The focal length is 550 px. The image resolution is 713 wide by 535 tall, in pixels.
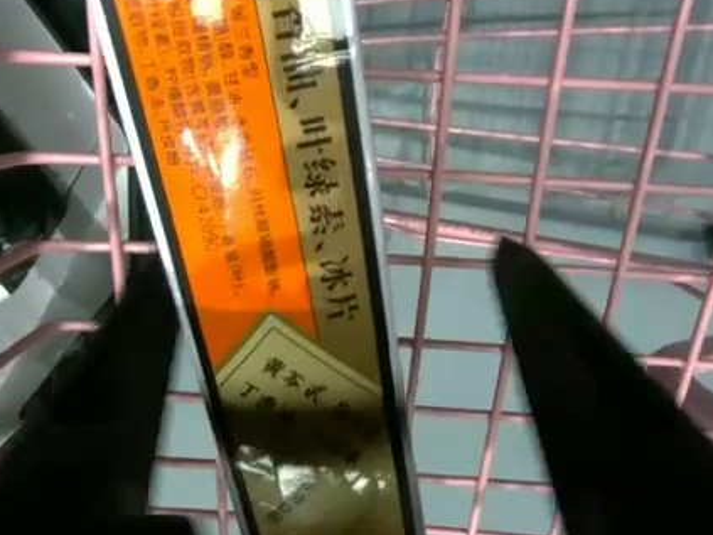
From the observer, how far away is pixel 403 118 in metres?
0.681

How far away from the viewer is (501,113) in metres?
0.753

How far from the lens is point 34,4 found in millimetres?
468

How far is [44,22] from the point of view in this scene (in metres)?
0.468

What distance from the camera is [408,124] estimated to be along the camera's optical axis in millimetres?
681

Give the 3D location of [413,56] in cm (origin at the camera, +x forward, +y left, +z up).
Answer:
(70.6, -6.6, 25.8)

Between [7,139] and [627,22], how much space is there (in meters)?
0.700

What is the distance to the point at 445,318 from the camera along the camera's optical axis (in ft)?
2.665

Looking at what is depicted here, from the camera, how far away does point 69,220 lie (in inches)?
20.47

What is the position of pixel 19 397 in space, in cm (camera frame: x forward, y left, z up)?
(64.4, 42.1, -16.3)

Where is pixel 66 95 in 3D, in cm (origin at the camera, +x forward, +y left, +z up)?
(48.3, 26.5, 15.6)

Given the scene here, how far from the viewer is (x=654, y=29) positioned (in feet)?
2.302

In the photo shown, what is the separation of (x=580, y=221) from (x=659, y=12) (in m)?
0.252

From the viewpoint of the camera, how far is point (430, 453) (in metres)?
0.897
